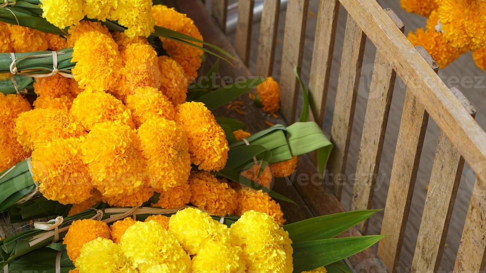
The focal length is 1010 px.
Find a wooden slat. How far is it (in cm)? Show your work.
Location: (403, 173)
Edges: (388, 271), (426, 51)
Size in pixels = √((426 − 388)² + (271 − 51)²) = 223 px
Physical size ≈ 24.3 cm
Distance = focal length × physical size ÷ size in pixels = 1010 × 24.3 ÷ 223 = 110.1 cm
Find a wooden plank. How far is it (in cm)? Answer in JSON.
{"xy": [439, 213], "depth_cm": 105.5}
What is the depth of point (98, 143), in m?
1.041
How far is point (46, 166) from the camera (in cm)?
104.3
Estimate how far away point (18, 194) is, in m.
1.096
